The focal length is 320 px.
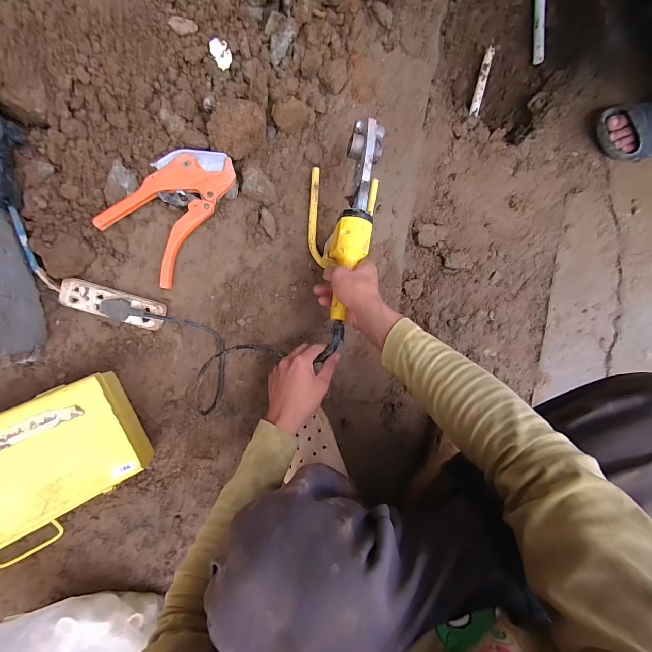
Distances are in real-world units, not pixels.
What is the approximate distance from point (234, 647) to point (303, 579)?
0.050m

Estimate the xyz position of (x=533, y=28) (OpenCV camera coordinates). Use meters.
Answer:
(0.464, -0.664, 0.726)

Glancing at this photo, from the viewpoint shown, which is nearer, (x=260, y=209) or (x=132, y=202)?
(x=132, y=202)

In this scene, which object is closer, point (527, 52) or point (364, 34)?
point (364, 34)

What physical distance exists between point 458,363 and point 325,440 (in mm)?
295

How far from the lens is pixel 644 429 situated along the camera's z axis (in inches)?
11.26

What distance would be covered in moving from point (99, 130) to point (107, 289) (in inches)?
9.49

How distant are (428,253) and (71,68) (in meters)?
0.613

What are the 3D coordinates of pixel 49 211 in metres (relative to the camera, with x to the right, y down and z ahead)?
(-0.408, -0.169, 0.479)

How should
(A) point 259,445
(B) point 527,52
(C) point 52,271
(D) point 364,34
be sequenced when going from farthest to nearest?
(B) point 527,52 > (D) point 364,34 > (C) point 52,271 > (A) point 259,445

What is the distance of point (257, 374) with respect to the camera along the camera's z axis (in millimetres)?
580

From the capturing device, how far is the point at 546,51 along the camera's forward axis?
70.6 centimetres

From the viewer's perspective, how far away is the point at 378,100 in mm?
592

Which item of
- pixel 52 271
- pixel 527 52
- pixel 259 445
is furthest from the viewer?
pixel 527 52

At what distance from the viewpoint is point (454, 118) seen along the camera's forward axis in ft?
2.135

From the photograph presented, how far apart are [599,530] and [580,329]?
1.790 ft

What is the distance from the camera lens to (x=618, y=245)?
63.7 cm

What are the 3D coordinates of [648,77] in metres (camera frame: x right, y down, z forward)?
(0.649, -0.500, 0.654)

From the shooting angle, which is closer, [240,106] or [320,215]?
[240,106]

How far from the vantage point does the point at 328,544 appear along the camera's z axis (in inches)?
7.84

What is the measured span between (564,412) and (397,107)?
0.567 meters

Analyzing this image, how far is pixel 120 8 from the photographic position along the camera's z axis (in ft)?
1.461

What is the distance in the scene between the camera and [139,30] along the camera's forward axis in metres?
0.454
